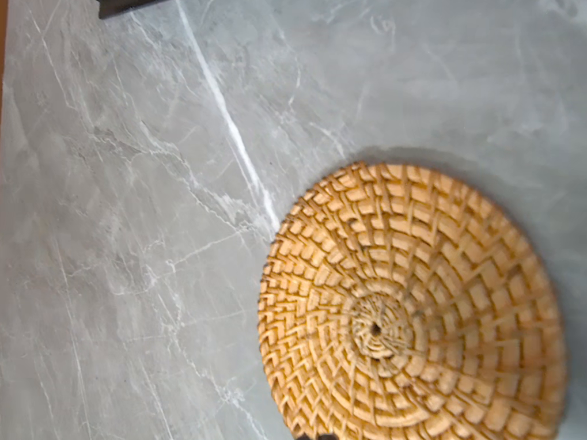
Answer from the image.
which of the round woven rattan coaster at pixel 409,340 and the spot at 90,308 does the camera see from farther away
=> the spot at 90,308
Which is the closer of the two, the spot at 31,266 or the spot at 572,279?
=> the spot at 572,279
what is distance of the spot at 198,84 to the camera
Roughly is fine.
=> 20cm
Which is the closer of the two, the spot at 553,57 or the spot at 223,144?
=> the spot at 553,57
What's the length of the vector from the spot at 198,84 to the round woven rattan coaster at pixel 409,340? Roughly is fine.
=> 15cm
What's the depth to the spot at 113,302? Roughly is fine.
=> 25cm
